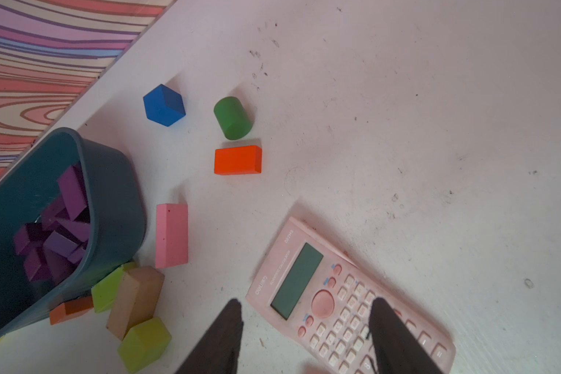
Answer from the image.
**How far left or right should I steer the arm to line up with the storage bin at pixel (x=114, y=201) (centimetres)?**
Left by 21 cm.

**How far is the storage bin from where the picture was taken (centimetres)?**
Roughly 27 cm.

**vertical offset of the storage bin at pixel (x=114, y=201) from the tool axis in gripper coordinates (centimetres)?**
Down by 6 cm.

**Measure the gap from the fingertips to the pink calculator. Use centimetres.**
Roughly 12 cm.

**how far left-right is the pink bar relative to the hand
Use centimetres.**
Left by 14 cm.

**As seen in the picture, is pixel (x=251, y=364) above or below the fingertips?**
Below.

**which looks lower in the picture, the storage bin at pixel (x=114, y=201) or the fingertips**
The fingertips.

